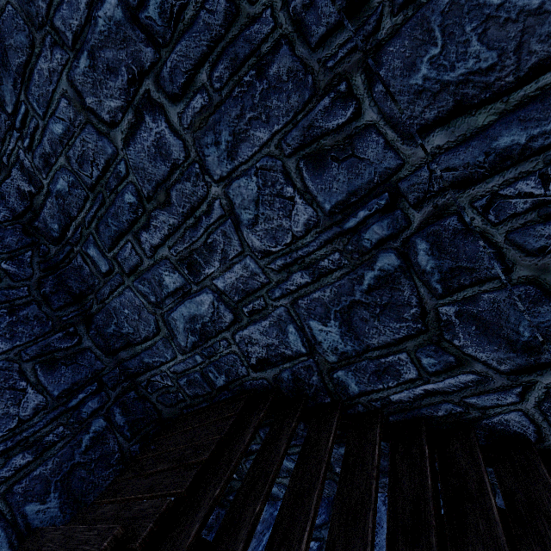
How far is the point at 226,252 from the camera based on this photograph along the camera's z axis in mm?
2934

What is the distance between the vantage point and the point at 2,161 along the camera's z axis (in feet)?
13.0

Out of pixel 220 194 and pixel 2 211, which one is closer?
pixel 220 194

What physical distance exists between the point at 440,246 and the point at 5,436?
482cm

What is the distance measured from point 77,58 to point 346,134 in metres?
3.00

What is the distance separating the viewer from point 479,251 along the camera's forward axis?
2043mm

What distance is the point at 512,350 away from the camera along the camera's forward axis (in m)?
2.16

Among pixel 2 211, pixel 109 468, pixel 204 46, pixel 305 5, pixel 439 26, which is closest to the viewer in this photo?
pixel 439 26

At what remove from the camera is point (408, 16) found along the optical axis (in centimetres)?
179

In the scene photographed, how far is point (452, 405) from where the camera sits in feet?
8.18

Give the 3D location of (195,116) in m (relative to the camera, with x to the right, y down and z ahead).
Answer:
(-0.76, -1.49, 2.59)

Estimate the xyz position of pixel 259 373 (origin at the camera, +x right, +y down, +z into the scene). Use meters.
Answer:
(-0.19, 1.17, 3.29)

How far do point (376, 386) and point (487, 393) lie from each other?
0.90m

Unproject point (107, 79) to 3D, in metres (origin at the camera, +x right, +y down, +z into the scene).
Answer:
(-1.74, -2.02, 2.84)

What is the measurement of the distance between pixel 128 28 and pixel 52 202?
247 cm

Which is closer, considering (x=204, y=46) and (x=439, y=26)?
(x=439, y=26)

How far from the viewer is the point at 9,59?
3.29 metres

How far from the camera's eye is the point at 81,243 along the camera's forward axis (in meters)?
3.84

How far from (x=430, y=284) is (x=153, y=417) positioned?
13.9 feet

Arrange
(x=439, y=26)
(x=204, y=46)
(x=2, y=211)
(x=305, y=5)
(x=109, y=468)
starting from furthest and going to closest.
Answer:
1. (x=2, y=211)
2. (x=109, y=468)
3. (x=204, y=46)
4. (x=305, y=5)
5. (x=439, y=26)

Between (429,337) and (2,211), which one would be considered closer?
(429,337)

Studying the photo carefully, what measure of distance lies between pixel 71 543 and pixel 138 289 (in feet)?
8.05

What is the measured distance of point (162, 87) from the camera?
2627 mm
